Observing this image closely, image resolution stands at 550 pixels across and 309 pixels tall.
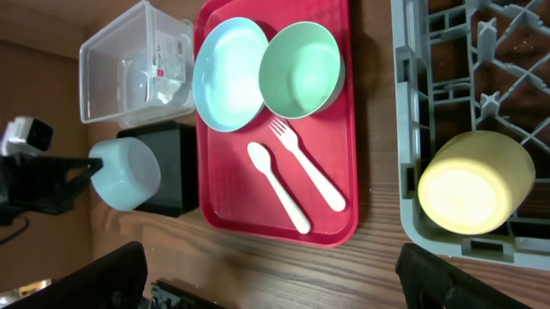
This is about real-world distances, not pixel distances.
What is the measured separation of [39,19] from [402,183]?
1.054m

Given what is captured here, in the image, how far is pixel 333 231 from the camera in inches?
14.47

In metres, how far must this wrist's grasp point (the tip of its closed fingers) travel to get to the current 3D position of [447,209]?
0.165

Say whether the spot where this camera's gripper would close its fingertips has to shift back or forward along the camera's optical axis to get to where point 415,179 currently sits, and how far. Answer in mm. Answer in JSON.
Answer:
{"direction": "forward", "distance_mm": 135}

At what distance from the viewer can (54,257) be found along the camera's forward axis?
2.659 ft

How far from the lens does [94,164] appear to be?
15.11 inches

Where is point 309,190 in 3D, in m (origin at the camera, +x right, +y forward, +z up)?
(0.052, 0.387, -0.050)

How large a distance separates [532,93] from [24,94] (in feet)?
3.565

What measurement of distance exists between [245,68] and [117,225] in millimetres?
595

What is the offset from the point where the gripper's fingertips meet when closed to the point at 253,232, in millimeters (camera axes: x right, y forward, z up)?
(-30, 342, -88)

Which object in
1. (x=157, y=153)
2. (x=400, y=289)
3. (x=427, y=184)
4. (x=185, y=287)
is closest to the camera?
(x=427, y=184)

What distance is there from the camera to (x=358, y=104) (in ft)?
1.141

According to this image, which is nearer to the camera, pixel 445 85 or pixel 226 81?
pixel 445 85

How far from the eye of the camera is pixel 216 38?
48.6 cm

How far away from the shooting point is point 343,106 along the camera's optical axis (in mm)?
356

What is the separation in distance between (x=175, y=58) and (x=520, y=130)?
0.490 metres

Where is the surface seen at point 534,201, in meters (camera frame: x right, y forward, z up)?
(0.232, 0.245, -0.042)

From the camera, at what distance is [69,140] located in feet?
2.823

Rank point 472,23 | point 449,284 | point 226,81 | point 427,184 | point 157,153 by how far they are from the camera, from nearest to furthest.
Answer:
point 449,284 → point 427,184 → point 472,23 → point 226,81 → point 157,153

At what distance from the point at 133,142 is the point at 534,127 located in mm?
480

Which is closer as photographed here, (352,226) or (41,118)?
(352,226)

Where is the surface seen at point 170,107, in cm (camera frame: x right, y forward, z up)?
(-18.8, 51.5, 8.6)

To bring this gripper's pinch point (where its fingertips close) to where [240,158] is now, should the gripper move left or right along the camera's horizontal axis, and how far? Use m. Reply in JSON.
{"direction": "left", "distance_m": 0.054}

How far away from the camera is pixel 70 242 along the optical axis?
843 millimetres

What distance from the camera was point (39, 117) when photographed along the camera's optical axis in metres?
0.806

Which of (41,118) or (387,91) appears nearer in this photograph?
(387,91)
